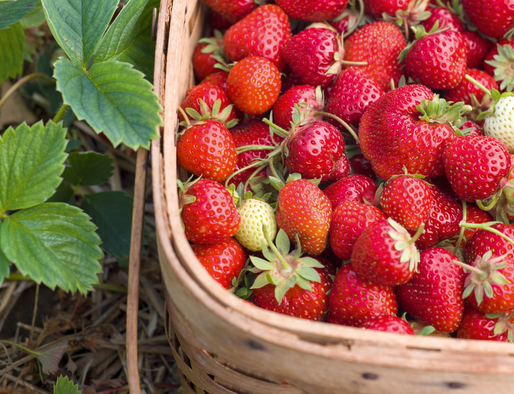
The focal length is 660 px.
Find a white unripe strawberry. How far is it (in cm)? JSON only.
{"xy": [255, 223], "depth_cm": 32.1}
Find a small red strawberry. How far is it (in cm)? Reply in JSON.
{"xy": [434, 291], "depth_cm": 29.6}
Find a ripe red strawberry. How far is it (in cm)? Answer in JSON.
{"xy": [404, 134], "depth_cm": 32.6}
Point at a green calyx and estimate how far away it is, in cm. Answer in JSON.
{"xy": [284, 266], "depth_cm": 30.4}
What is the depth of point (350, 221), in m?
0.308
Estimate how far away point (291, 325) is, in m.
0.252
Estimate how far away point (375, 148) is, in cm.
34.0
